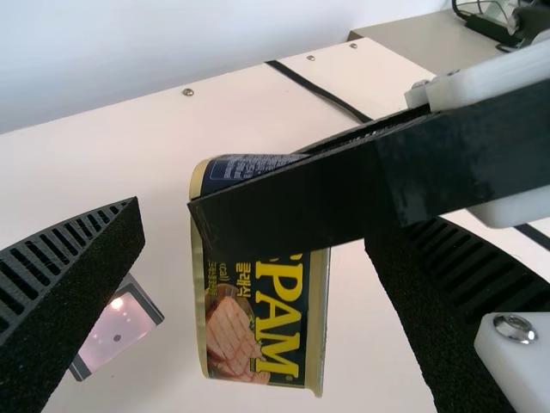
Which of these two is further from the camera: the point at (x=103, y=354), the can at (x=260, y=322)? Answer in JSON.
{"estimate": "point at (x=103, y=354)"}

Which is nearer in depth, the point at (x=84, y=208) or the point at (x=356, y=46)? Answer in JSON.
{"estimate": "point at (x=84, y=208)"}

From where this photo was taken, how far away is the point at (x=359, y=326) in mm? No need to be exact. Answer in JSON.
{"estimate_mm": 267}

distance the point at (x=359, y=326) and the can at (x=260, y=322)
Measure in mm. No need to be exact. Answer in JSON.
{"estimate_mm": 171}

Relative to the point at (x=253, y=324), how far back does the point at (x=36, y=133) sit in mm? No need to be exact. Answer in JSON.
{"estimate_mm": 208}

